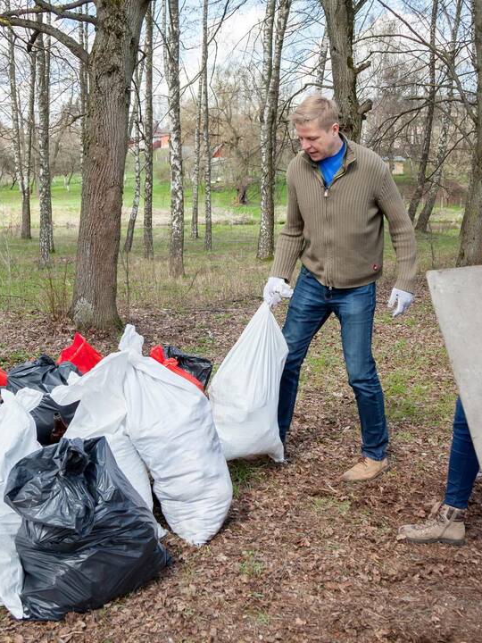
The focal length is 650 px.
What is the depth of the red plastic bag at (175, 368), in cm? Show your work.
Opposite edges: (150, 350), (203, 387)
True size ≈ 34.4 cm
Apparent size = √((203 − 150)² + (387 − 350)²) = 65 px
Depth = focal length × true size / apparent size = 650 × 34.4 / 65 = 344.0 cm
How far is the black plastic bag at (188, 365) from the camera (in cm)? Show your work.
Opposite edges: (164, 345), (209, 383)
True size ≈ 33.0 cm
Apparent size = √((209 − 164)² + (383 − 345)²) = 59 px
Depth = focal length × true size / apparent size = 650 × 33.0 / 59 = 363.6 cm
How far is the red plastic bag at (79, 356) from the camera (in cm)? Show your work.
Opposite edges: (81, 334), (58, 364)
True size ≈ 20.5 cm
Apparent size = √((81 − 58)² + (364 − 334)²) = 38 px
Depth = focal length × true size / apparent size = 650 × 20.5 / 38 = 350.7 cm
